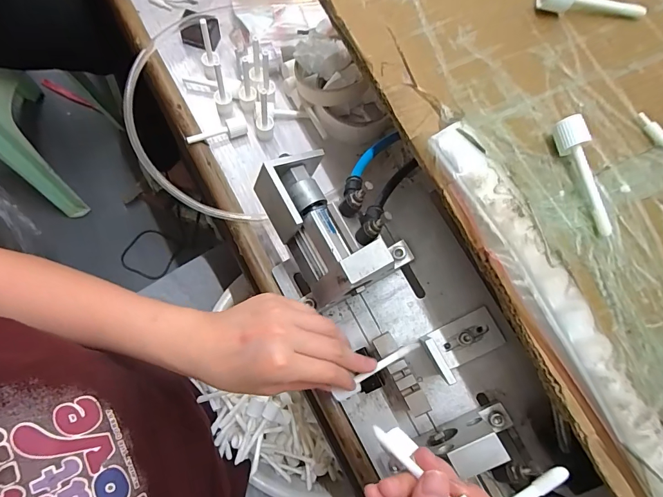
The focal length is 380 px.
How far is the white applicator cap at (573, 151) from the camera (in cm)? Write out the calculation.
Edge pixels: (564, 117), (605, 238)
Actual span ≈ 8.4 cm
Span in the image = √((605 − 564)² + (238 − 117)²) = 128 px
Distance from the camera = focal length × actual span / span in the image = 380 × 8.4 / 128 = 24.9 cm
